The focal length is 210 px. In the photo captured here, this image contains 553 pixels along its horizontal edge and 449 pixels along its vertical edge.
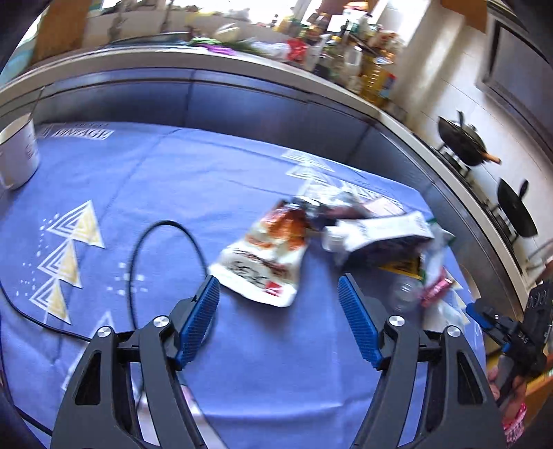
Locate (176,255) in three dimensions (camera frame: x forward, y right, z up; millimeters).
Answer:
(185, -97, -28)

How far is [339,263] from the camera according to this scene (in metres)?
0.246

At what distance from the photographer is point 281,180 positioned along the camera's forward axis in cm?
32.0

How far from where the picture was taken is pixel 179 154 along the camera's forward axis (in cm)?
28.1

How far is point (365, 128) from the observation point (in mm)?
827

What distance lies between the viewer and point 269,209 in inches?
10.65

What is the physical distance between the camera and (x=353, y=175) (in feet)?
1.408

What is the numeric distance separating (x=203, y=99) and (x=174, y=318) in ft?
1.812

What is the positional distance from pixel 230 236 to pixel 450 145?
99.1 centimetres

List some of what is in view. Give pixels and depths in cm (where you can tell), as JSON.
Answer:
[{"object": "blue tablecloth", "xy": [180, 173], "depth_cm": 25.7}, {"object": "white carton", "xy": [380, 228], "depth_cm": 21.8}, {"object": "kitchen counter", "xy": [242, 66], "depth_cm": 42.3}, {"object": "black cable", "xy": [166, 222]}, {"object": "clear bottle", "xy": [403, 294]}, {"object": "pink wrapper", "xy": [437, 288], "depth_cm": 20.8}]

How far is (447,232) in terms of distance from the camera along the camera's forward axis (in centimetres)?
31.8

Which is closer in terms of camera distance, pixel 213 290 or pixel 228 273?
pixel 213 290

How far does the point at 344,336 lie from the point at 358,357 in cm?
3.0

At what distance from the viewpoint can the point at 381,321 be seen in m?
0.074

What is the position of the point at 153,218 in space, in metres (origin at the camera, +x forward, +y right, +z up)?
(0.199, -0.133, 0.009)

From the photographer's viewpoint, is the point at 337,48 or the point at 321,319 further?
the point at 337,48

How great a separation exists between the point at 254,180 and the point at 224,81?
35.6 centimetres

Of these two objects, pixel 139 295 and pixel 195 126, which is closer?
pixel 139 295
